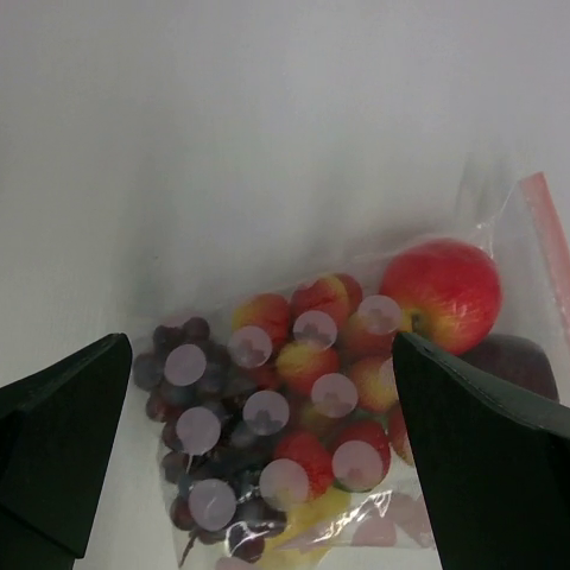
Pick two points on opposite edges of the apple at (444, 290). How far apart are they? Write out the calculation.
Physical size ≈ 7.5 cm
Edge pixels: (387, 266), (497, 314)
Size in pixels = sqrt((497 - 387)^2 + (314 - 266)^2) = 120 px
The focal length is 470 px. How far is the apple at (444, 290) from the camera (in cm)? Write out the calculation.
Distance = focal length * physical size / size in pixels = 470 * 7.5 / 120 = 29.4 cm
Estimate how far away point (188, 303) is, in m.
0.35
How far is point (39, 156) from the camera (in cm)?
33.3
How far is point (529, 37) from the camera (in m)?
0.36
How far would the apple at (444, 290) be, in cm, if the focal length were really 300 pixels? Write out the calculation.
Distance = focal length * physical size / size in pixels = 300 * 7.5 / 120 = 18.8 cm
